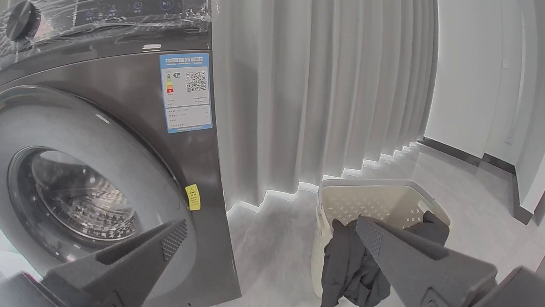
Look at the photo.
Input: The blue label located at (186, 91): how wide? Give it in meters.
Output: 0.067 m
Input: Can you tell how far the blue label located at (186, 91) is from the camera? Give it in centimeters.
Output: 23.7 cm
